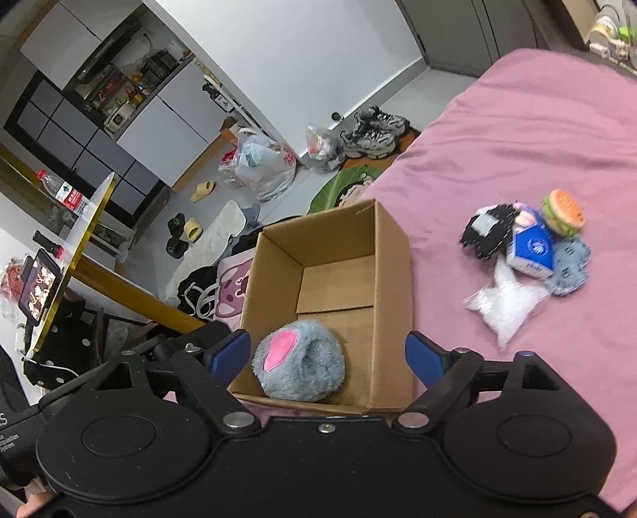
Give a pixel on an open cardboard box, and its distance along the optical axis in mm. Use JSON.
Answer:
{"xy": [392, 255], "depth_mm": 277}

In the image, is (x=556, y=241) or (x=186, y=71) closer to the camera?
(x=556, y=241)

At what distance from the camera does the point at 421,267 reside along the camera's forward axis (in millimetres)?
330

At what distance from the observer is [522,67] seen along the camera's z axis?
35.8 cm

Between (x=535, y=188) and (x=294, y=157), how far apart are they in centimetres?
118.3

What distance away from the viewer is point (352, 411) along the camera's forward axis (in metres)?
0.203

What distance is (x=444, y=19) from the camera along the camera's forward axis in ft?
2.997

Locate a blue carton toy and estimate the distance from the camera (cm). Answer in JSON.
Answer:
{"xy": [532, 249], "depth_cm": 23.1}

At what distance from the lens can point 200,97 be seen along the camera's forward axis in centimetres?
179.9

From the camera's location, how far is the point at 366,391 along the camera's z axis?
0.934ft

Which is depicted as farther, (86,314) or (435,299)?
(86,314)

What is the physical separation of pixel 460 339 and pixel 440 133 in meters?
0.300

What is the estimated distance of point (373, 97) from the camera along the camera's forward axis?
127.1 cm

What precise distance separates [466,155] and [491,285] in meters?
0.190

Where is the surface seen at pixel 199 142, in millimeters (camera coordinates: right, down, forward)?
(-992, -925, 2007)

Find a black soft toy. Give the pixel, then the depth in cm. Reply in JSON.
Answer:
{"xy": [492, 231], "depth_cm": 25.1}

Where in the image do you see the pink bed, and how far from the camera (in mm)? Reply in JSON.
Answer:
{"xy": [518, 132], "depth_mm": 318}

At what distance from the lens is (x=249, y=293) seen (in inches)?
12.42

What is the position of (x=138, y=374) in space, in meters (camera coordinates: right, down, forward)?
(-0.054, 0.032, 0.067)

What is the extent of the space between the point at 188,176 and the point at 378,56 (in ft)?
5.433

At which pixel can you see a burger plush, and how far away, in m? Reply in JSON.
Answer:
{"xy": [563, 213], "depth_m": 0.218}

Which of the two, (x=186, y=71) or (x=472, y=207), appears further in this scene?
(x=186, y=71)

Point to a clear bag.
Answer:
(504, 307)
